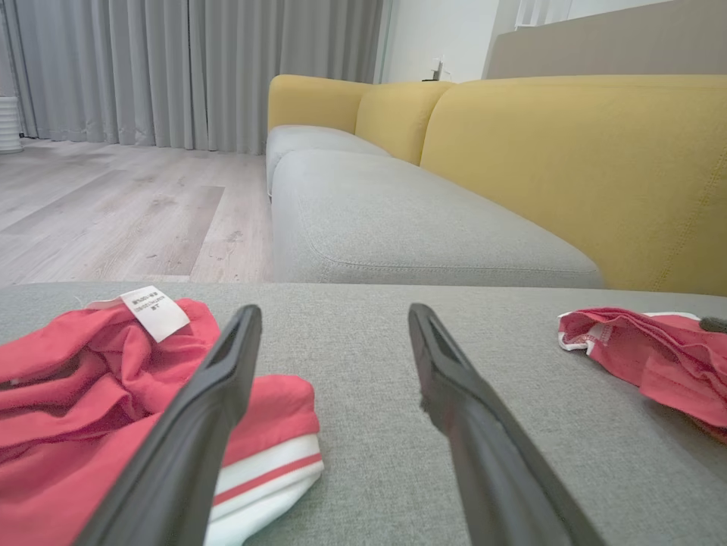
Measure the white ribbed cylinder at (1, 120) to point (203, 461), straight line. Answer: 3269 millimetres
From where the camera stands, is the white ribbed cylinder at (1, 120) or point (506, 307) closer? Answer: Point (506, 307)
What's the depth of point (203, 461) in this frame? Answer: 69 millimetres
